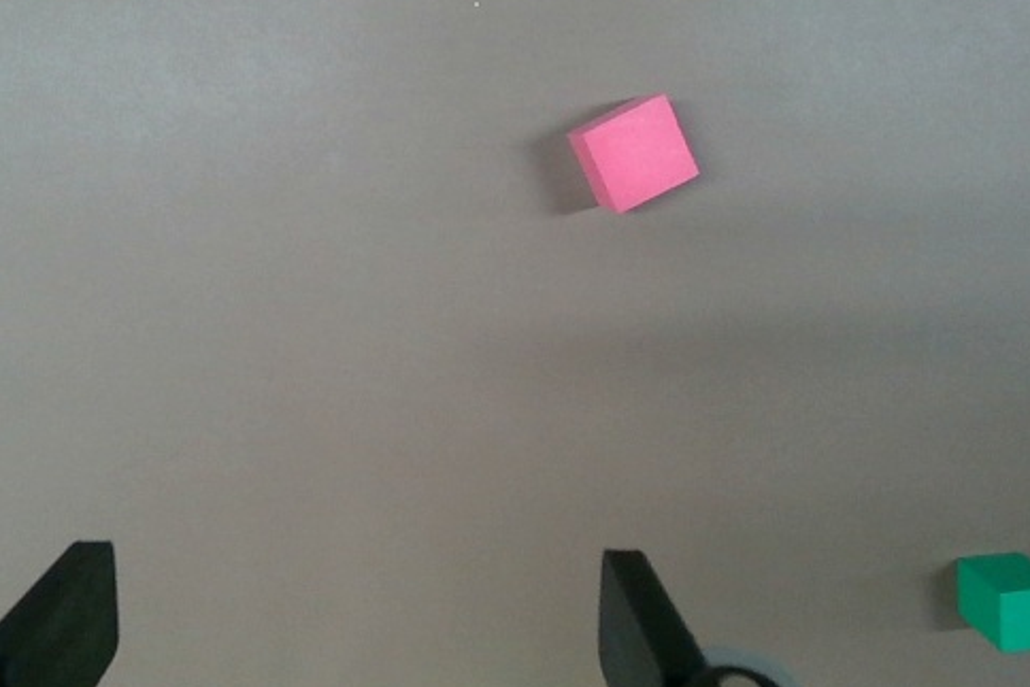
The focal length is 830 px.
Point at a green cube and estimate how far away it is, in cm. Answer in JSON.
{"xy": [1011, 598], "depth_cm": 60.3}
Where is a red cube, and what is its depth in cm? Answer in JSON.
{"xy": [635, 156], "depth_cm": 54.4}
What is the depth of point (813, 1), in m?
0.579
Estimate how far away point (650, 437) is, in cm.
63.9
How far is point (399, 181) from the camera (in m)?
0.609
